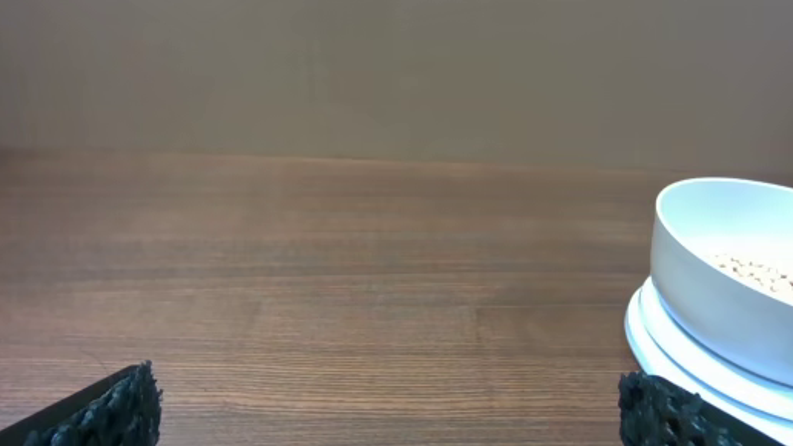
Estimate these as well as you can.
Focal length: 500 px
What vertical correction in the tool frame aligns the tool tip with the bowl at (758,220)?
88 millimeters down.
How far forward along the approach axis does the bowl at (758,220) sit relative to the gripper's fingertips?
255 millimeters.
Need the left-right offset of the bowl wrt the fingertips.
260 millimeters right.
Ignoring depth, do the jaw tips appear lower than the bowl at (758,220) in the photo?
Yes.
